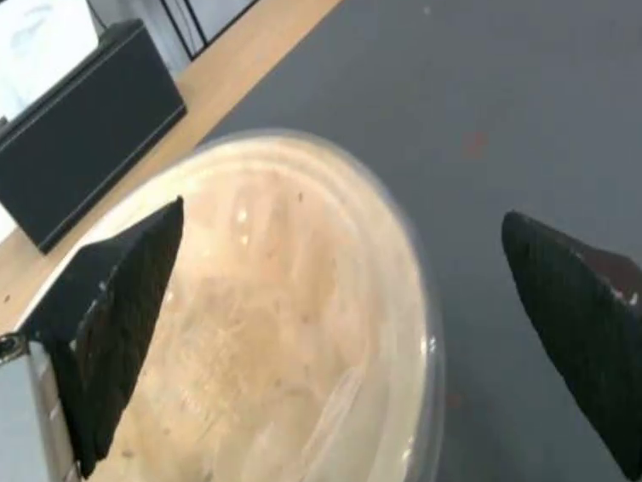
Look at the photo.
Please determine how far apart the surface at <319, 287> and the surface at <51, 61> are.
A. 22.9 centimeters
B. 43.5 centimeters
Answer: B. 43.5 centimeters
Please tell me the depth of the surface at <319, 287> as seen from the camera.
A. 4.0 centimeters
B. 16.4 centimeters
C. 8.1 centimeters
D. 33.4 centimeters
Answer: B. 16.4 centimeters
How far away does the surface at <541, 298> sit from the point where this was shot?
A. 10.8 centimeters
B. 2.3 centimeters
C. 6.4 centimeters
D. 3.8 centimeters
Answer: A. 10.8 centimeters
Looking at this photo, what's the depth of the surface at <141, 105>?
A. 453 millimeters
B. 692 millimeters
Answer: A. 453 millimeters
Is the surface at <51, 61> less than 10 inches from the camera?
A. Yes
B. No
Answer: B. No
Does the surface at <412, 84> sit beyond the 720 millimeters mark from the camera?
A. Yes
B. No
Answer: B. No
